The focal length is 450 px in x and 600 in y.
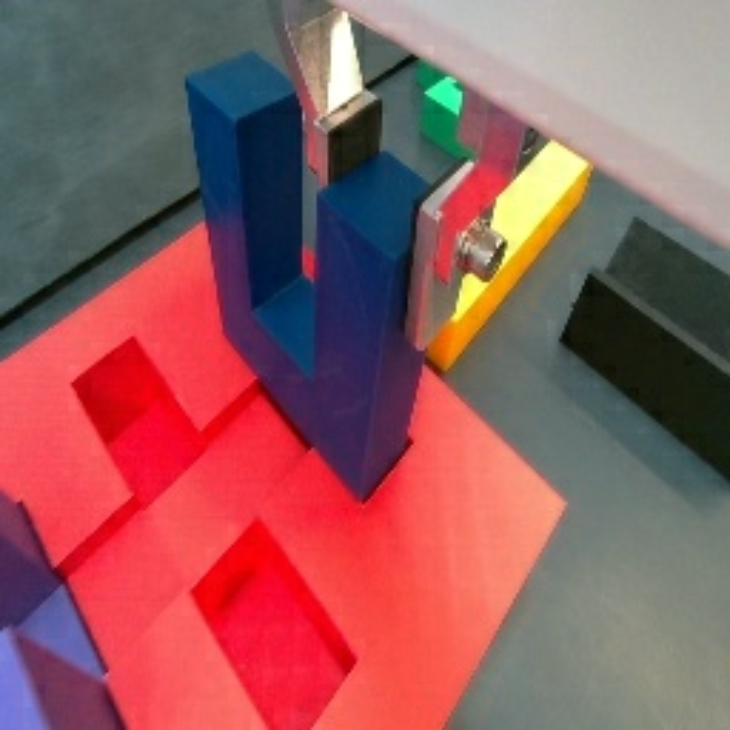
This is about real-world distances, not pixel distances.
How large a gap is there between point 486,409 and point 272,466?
141mm

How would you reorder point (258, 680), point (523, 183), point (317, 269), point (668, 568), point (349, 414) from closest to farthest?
1. point (317, 269)
2. point (349, 414)
3. point (258, 680)
4. point (668, 568)
5. point (523, 183)

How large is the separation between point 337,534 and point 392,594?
0.093 feet

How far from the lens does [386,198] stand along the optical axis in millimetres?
140

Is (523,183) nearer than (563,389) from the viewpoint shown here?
No

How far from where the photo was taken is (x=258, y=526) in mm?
201

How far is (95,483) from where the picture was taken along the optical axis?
192 mm

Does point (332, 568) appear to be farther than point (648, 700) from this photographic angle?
No

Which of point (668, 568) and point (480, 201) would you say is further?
point (668, 568)

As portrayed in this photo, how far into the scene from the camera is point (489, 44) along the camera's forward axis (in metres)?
0.07

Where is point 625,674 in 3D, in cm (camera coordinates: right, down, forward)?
(12.9, 11.0, 21.1)

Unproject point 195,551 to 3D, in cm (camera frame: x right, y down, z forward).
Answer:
(-6.9, 5.9, 18.9)

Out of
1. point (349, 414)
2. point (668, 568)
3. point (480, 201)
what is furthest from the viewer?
point (668, 568)

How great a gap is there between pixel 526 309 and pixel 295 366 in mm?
199

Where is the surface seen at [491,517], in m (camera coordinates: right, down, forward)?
(0.058, 0.048, 0.190)

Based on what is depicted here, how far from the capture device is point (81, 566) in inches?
7.26

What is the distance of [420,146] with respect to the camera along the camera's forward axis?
41.8 centimetres

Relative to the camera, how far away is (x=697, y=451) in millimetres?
267

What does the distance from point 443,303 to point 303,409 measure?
0.09m

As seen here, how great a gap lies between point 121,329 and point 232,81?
118mm

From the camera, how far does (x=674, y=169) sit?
56 millimetres

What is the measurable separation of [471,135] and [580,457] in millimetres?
210

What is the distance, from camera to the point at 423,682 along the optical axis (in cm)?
16.0
